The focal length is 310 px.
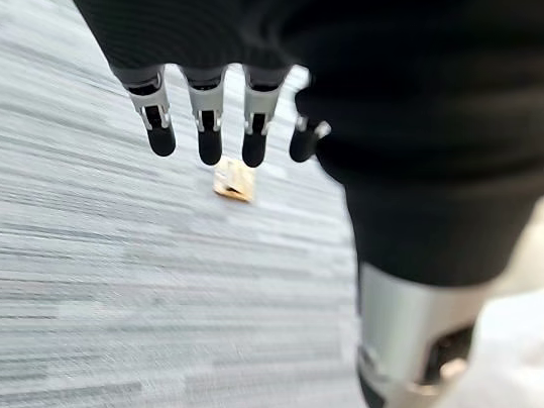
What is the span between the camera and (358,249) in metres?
0.067

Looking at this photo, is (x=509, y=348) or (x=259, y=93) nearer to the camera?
(x=259, y=93)

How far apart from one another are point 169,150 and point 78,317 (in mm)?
469

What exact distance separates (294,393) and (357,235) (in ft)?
2.518

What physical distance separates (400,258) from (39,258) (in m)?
0.598

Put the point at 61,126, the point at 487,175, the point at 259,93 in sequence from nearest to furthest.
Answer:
1. the point at 487,175
2. the point at 259,93
3. the point at 61,126

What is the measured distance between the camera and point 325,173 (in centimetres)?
6.6

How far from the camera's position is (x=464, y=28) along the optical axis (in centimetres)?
4.6

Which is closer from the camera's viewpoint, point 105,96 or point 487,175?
point 487,175

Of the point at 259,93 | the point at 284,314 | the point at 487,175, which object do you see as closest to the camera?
the point at 487,175

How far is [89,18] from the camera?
73 mm

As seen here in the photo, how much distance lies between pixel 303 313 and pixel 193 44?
775 mm

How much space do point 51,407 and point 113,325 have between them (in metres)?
0.136

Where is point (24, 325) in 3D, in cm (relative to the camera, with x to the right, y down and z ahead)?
(-37.8, 18.6, 46.5)

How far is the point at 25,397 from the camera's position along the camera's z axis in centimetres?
44.4

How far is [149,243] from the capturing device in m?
0.604

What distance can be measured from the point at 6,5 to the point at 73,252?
1.546ft

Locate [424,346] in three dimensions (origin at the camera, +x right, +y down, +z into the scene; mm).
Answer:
(31, 30, 66)

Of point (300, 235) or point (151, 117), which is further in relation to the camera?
point (300, 235)

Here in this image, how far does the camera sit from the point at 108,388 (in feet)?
1.656

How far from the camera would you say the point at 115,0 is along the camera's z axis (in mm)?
66

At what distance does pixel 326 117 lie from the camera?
6.3 centimetres

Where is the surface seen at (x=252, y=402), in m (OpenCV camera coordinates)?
(-0.040, 0.409, 0.644)
